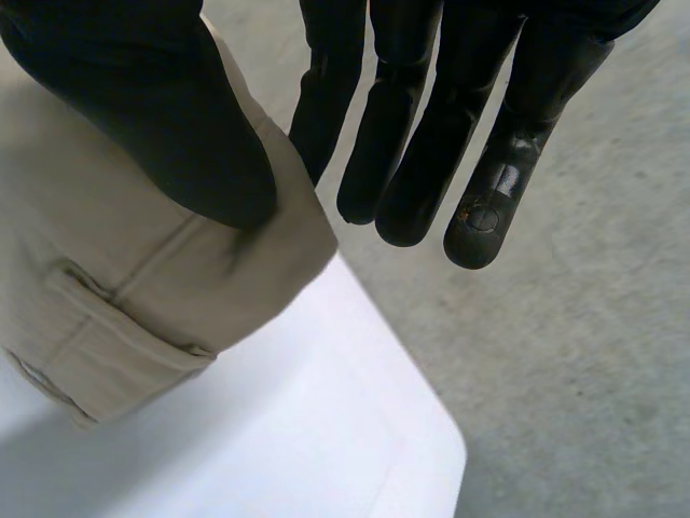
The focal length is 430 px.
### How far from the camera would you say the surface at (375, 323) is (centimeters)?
73.5 cm.

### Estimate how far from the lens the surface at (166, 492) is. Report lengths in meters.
0.326 m.

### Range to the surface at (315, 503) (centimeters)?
42.5 cm.

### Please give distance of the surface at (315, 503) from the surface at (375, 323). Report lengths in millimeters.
348 mm.

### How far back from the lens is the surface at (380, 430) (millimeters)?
569 mm.

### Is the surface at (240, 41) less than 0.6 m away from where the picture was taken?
No.

